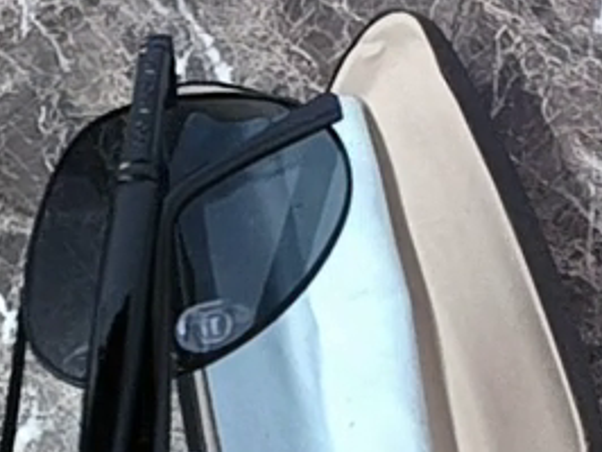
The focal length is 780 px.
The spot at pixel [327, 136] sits 130mm from the camera.
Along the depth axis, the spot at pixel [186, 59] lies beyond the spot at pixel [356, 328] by 79mm.
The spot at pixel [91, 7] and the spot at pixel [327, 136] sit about 233mm from each other.
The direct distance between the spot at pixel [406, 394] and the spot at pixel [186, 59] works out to 161mm.
